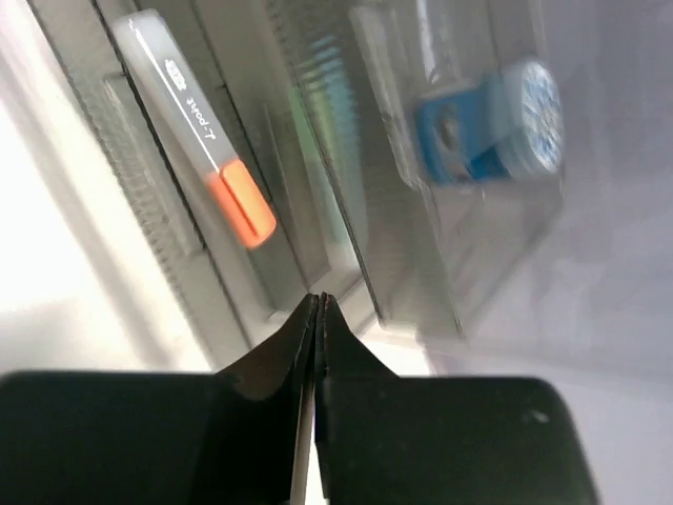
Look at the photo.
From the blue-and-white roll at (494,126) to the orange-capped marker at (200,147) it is one hundred fifty-eight millimetres.
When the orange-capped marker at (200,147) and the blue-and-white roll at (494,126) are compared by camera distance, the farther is the blue-and-white roll.
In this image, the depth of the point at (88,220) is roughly two hundred twenty-six millimetres.
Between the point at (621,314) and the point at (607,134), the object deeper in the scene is the point at (621,314).
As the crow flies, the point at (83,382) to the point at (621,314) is four hundred millimetres.
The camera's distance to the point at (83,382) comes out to thirty-four millimetres.
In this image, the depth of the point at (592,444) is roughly four hundred forty-two millimetres.
